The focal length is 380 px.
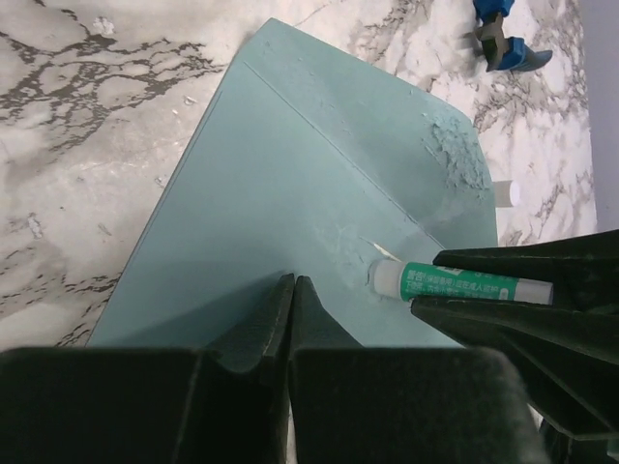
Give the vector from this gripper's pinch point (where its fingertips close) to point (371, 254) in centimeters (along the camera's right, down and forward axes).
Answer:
(3.6, -1.0, 4.1)

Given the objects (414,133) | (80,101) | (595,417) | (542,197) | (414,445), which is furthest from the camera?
(542,197)

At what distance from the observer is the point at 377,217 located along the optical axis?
7.57 inches

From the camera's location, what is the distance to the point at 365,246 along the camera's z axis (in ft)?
0.61

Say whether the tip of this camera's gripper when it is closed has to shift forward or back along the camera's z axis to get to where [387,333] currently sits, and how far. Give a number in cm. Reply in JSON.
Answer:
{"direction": "forward", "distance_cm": 5.0}

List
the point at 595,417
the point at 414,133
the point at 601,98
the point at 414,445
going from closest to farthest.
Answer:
1. the point at 414,445
2. the point at 595,417
3. the point at 414,133
4. the point at 601,98

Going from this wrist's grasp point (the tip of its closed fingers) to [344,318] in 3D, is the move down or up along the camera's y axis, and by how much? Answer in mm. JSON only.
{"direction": "down", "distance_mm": 19}

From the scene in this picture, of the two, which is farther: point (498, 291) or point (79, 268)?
point (498, 291)

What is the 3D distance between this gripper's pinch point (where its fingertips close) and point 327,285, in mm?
24

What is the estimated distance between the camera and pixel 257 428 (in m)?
0.06

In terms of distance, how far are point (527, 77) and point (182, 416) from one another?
411 millimetres

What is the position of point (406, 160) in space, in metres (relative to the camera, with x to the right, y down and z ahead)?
(0.048, -0.039, 0.195)

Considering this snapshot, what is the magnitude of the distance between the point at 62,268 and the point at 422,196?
16.5 centimetres

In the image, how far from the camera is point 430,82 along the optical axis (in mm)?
230

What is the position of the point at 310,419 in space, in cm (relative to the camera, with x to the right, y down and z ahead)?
(0.0, 1.4, 3.0)

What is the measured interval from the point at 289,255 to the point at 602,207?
612mm

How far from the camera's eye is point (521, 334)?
143mm

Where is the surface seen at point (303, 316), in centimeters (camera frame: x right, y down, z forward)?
(-0.2, 2.1, 9.9)

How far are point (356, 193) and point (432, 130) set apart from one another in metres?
0.06

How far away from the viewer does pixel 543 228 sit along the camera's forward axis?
1.254ft

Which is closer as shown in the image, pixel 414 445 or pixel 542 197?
pixel 414 445

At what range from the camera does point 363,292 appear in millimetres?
185

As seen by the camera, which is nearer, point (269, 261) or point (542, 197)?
point (269, 261)

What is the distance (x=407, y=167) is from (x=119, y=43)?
0.14 meters

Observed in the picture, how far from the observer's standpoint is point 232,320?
0.14 meters

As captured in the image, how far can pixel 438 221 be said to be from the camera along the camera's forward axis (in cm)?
21.0

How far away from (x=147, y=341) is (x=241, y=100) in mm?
89
